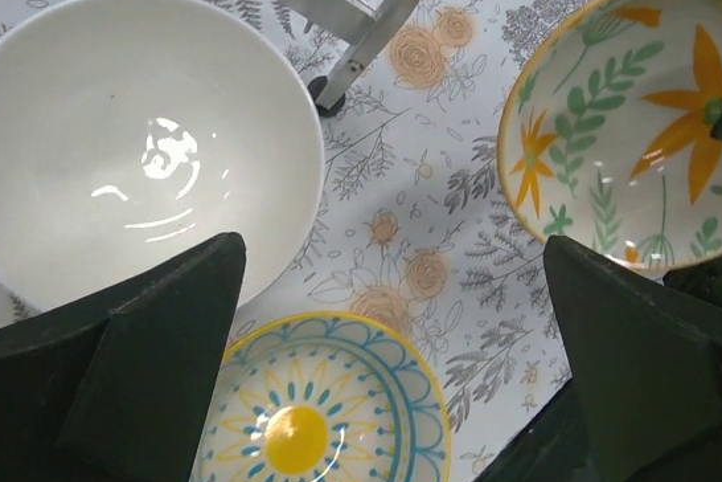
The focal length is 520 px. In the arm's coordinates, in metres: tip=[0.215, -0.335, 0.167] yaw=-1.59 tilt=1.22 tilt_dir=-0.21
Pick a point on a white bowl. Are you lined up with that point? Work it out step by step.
White bowl: pixel (131, 139)
Going straight down, the gripper lands at: (271, 289)
Error right in the image ≈ -0.075 m
Error up in the image ≈ 0.058 m
Image right, in the arm's axes = (cos(yaw), sin(yaw)) = (cos(-1.59), sin(-1.59)) = (-0.019, -1.000)
Image up, in the arm's axes = (-sin(yaw), cos(yaw)) = (1.000, -0.019)
Move = error right × image right + error up × image up = -0.075 × (-0.019, -1.000) + 0.058 × (1.000, -0.019) = (0.059, 0.074) m
Target = tip + move = (0.215, -0.335) + (0.059, 0.074) = (0.274, -0.261) m
Length of the move = √(0.059² + 0.074²) = 0.095 m
Lined up (within 0.02 m)? 0.095 ≥ 0.02, so no
